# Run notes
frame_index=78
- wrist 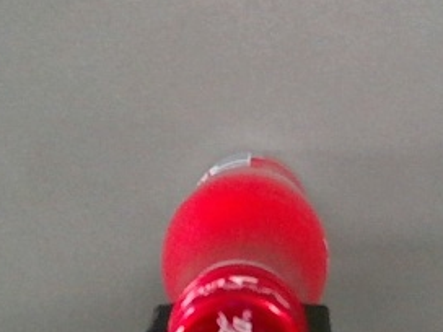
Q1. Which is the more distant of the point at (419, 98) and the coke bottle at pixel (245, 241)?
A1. The point at (419, 98).

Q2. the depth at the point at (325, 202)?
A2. Approximately 29.8cm.

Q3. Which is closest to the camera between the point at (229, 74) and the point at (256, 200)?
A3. The point at (256, 200).

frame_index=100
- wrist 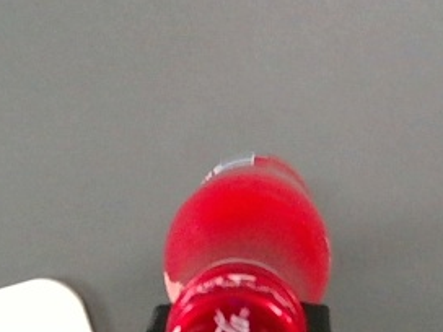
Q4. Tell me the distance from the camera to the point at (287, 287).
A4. Approximately 13.4cm.

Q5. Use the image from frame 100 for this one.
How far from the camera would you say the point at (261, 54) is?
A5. Approximately 48.1cm.

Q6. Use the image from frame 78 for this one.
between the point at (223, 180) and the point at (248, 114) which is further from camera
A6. The point at (248, 114).

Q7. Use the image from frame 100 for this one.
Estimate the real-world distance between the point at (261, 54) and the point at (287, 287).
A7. Approximately 36.5cm.

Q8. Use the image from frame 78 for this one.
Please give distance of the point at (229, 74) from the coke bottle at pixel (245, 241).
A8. Approximately 14.9cm.

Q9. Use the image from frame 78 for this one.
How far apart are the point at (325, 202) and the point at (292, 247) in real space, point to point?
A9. Approximately 13.2cm.

